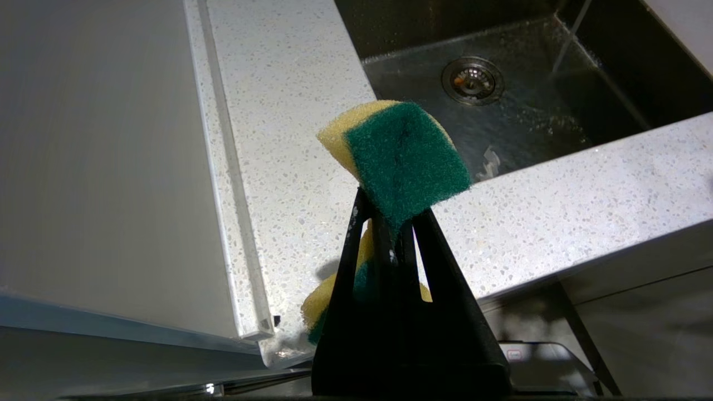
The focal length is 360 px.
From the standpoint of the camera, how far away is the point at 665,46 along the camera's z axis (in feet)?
1.474

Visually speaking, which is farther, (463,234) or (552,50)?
(552,50)

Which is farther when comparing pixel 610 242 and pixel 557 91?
pixel 557 91

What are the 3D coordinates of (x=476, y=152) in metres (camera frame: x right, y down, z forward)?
(0.170, -0.076, 0.520)

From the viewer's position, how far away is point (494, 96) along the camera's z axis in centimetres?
56.9

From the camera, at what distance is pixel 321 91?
0.312 m

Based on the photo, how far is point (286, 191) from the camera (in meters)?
0.272

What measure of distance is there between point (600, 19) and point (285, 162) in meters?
0.592

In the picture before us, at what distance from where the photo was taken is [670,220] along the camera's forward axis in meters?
0.276

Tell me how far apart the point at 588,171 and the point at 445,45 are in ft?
1.335

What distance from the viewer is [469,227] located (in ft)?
0.855

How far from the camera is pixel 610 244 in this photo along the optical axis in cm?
26.4

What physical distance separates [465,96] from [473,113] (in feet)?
0.113

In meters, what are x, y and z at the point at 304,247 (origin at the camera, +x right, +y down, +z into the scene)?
(-0.036, 0.028, 0.253)

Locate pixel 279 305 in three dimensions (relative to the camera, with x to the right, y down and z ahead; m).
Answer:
(-0.050, 0.064, 0.236)

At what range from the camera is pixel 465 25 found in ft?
1.990

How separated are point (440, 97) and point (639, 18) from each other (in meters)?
0.271

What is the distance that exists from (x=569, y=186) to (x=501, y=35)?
45.6 cm

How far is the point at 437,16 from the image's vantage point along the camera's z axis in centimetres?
57.7

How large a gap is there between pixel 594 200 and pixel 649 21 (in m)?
0.350

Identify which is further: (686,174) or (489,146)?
(489,146)
